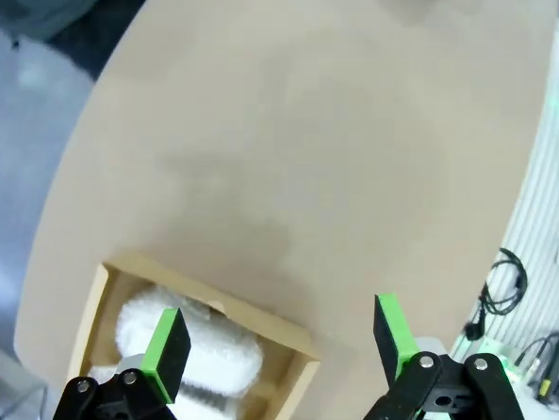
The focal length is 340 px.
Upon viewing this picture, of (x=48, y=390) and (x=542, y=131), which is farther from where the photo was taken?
(x=48, y=390)

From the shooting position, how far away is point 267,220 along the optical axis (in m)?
0.40

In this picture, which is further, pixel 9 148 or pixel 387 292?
pixel 9 148

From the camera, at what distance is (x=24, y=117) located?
119.2cm

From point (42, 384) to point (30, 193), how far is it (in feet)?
3.07

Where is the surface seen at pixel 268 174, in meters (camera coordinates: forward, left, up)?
(0.396, 0.013, 0.042)

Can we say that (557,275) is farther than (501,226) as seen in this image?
Yes

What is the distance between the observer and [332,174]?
15.91 inches

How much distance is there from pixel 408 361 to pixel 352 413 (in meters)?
0.43

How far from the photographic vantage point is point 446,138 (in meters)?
0.42

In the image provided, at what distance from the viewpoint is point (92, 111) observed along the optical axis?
36.8 cm

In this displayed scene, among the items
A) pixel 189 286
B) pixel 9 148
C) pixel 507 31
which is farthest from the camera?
pixel 9 148

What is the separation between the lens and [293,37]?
387mm

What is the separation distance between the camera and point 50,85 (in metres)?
1.20

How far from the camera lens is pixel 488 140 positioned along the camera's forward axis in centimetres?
42.4

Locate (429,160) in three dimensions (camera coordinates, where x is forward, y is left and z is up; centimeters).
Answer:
(41.6, -19.6, 6.4)

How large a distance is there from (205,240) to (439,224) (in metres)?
0.30

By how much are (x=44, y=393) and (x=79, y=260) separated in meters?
1.49

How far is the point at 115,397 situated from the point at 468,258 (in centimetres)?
47.1

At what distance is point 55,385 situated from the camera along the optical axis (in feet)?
1.26

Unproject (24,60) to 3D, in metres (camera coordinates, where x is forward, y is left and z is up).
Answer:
(1.170, 1.188, 0.701)

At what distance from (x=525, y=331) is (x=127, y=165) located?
0.86m

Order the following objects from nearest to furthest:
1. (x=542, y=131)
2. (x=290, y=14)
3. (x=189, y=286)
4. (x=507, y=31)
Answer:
1. (x=189, y=286)
2. (x=290, y=14)
3. (x=507, y=31)
4. (x=542, y=131)
